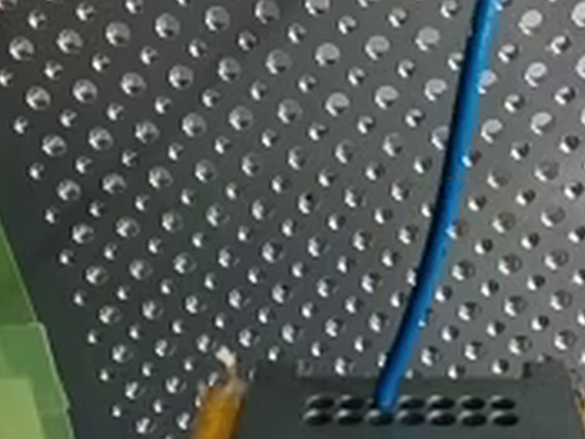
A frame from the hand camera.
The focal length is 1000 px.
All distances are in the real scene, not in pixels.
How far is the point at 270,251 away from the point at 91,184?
around 80 mm
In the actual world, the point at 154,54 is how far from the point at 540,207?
around 168 mm
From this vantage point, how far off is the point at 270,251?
around 439 mm
